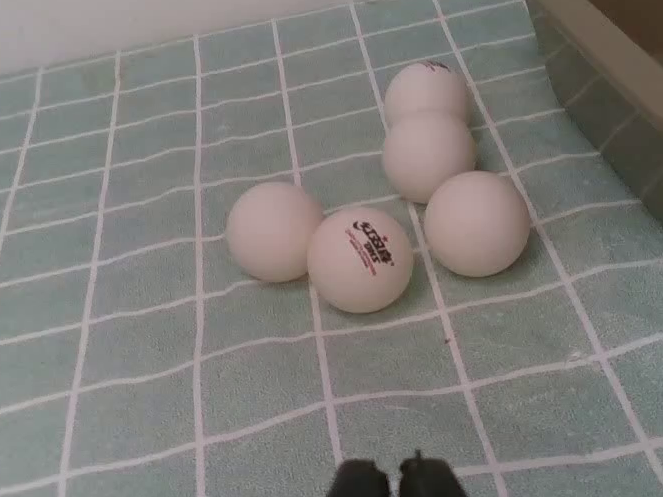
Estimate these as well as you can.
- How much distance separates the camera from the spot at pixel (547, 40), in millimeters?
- 380 millimeters
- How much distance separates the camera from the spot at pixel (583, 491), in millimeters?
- 264 millimeters
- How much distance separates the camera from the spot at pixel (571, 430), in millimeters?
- 281 millimeters
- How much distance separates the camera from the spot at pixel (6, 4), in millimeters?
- 531 millimeters
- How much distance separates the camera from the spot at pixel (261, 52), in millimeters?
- 517 millimeters
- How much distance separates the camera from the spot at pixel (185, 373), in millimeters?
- 333 millimeters
